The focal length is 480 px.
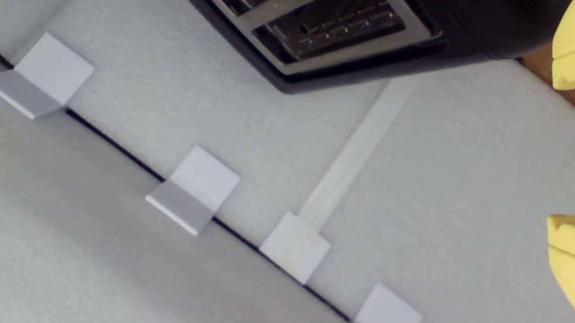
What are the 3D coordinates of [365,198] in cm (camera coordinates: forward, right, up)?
(65.6, 10.7, -5.1)

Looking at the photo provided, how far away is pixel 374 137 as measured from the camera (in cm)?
67.7

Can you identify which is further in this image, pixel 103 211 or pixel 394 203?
pixel 394 203

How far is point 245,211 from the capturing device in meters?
0.626

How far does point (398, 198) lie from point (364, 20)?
0.299 metres

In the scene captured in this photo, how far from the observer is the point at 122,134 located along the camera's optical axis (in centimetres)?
62.3

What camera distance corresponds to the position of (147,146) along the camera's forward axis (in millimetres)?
625

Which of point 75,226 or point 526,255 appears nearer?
point 75,226

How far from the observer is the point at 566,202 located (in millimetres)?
709

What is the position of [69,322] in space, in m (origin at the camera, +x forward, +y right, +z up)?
(0.417, -0.187, -0.138)

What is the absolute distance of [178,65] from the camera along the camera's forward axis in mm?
650

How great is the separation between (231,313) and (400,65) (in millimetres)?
303

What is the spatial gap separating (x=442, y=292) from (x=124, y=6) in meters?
0.574

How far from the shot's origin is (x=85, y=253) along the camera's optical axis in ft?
1.533

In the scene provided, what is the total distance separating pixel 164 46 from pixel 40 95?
0.542 feet

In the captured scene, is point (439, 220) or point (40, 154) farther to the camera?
point (439, 220)

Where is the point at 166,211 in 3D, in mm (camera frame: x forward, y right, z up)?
(562, -141, -59)

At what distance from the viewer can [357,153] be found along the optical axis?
2.190 ft

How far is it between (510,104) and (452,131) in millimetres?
109

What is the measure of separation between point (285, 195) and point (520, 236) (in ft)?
1.121

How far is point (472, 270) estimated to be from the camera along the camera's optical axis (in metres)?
0.660
